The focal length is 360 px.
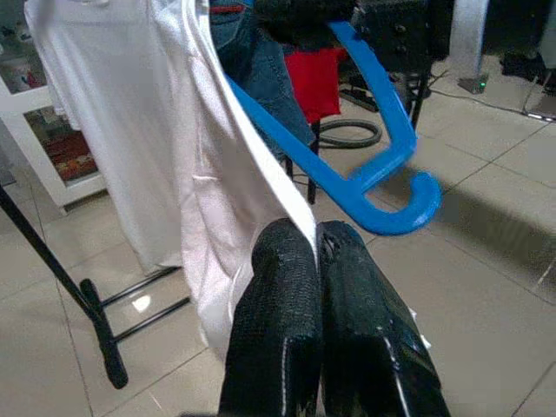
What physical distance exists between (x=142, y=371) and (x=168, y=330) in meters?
0.117

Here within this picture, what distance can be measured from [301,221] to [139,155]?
32.79 inches

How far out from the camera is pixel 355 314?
2.42 inches

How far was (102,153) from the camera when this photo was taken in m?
0.824

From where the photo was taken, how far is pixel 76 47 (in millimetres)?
694

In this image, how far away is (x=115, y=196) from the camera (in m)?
0.893

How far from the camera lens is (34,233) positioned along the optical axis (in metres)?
0.744

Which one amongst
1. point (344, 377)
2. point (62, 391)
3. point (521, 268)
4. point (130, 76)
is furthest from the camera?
point (521, 268)

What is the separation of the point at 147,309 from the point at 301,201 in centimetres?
105.6

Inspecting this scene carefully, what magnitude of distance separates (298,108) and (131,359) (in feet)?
2.525

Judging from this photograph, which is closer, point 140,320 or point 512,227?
point 140,320

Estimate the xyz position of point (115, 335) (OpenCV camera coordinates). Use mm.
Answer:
(-455, 345, 974)

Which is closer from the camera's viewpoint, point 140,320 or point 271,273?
point 271,273

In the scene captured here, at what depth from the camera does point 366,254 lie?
8.1cm

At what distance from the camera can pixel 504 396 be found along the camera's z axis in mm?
842

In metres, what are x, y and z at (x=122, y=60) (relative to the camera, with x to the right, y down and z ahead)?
(-0.308, -0.294, 0.690)

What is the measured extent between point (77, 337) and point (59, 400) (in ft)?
0.514

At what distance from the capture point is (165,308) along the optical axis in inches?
40.33

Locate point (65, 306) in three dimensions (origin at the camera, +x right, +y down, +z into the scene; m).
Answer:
(-0.632, 0.282, 1.041)

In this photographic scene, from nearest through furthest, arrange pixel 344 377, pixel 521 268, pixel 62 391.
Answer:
1. pixel 344 377
2. pixel 62 391
3. pixel 521 268

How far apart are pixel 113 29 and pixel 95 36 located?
0.046m

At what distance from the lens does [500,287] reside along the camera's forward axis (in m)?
1.055

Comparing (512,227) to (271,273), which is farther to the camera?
(512,227)
